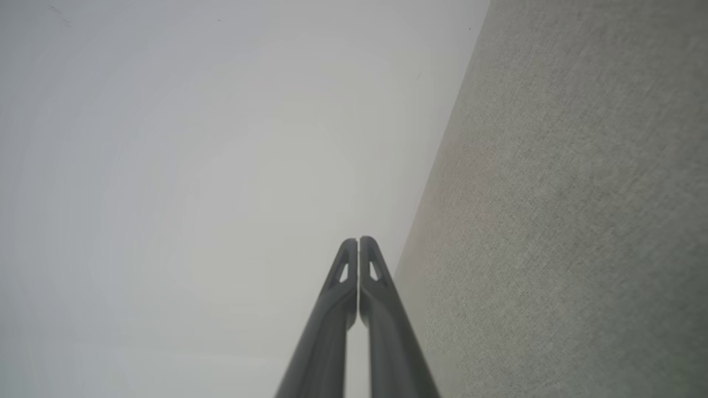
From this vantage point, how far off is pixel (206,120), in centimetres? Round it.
It's 48 cm away.
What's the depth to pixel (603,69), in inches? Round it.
Pixel (603,69) sits about 5 in away.
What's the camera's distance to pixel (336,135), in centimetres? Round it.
That's 51 cm.
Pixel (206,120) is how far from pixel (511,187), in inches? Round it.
19 in
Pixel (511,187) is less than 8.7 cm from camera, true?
no
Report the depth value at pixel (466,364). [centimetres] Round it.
I'd estimate 24 cm.
